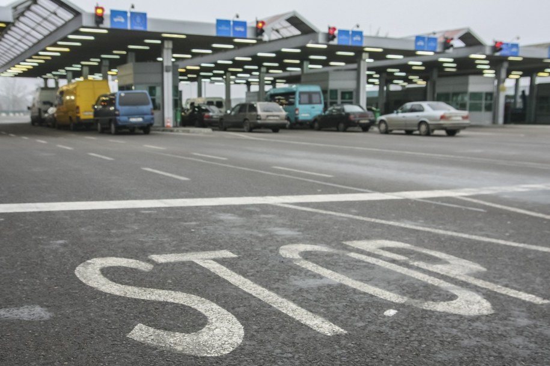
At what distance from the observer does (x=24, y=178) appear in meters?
10.2

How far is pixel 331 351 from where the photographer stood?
2.90 meters

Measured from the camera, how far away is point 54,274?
426 cm

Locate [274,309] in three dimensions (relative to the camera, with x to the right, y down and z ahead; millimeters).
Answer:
(-4, 748, 3531)

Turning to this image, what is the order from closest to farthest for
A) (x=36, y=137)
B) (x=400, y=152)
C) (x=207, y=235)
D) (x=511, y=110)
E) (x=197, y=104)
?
(x=207, y=235)
(x=400, y=152)
(x=36, y=137)
(x=197, y=104)
(x=511, y=110)

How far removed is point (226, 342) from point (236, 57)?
1739 inches

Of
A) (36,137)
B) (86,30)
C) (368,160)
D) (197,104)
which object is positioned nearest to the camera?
(368,160)

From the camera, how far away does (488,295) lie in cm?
381

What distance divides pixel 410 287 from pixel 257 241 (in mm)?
1746

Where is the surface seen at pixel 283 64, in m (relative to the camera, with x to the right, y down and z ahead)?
(0.74, -10.37, 52.19)

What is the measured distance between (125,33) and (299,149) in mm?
19080

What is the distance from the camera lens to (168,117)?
35.9 metres

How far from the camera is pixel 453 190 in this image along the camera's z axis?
29.7 ft

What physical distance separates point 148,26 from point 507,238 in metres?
28.9

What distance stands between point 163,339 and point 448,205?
17.8 ft

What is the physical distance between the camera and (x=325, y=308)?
3.55 metres

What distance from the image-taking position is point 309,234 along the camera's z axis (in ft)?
18.7

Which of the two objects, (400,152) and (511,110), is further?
(511,110)

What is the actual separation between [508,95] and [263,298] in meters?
66.8

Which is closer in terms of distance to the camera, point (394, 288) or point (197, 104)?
point (394, 288)

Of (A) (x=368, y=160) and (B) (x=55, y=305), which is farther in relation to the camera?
(A) (x=368, y=160)

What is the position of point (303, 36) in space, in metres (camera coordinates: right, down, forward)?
(1.82, -9.20, 37.53)

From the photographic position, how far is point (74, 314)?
3.43m
